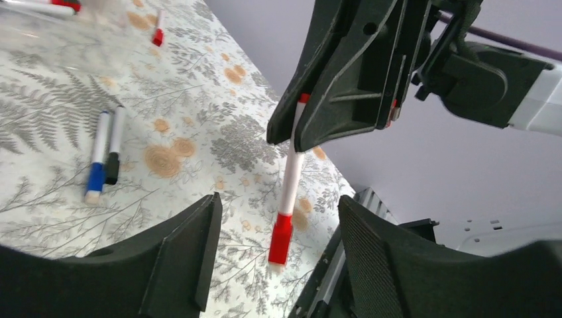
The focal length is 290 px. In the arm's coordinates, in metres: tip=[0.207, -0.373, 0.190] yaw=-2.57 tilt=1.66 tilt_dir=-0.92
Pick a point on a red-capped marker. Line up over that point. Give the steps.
Red-capped marker: at (158, 33)
Spot straight below the gripper: (145, 300)
Offset right in the picture: about -0.125 m, ignoring height (the point only appears right of the landing spot because of the viewpoint)
Offset up in the picture: about 0.377 m
Picture right, in the arm's axes = (cos(yaw), sin(yaw)) = (cos(-2.57), sin(-2.57)) = (-0.841, -0.541)
Picture up, in the arm's axes = (-sin(yaw), cos(yaw)) = (0.541, -0.841)
Move = offset right * picture right + offset up * picture up = -0.125 * (-0.841, -0.541) + 0.377 * (0.541, -0.841) = (0.309, -0.249) m
Goal = tip + move = (0.207, -0.373) + (0.309, -0.249) = (0.516, -0.622) m
Distance to move = sqrt(0.309^2 + (-0.249)^2) = 0.397 m
Lined up to begin with (within 0.02 m)? 0.397 >= 0.02, so no
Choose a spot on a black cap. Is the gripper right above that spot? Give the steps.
Black cap: at (112, 165)
Spot straight below the gripper: (145, 300)
Offset right in the picture: about -0.077 m
Offset up in the picture: about 0.102 m
Picture right, in the arm's axes = (cos(yaw), sin(yaw)) = (cos(-2.57), sin(-2.57)) = (-0.841, -0.541)
Picture up, in the arm's axes = (-sin(yaw), cos(yaw)) = (0.541, -0.841)
Move = offset right * picture right + offset up * picture up = -0.077 * (-0.841, -0.541) + 0.102 * (0.541, -0.841) = (0.120, -0.044) m
Goal = tip + move = (0.207, -0.373) + (0.120, -0.044) = (0.327, -0.417) m
Distance to move = sqrt(0.120^2 + (-0.044)^2) = 0.128 m
Lined up (within 0.02 m)? 0.128 >= 0.02, so no
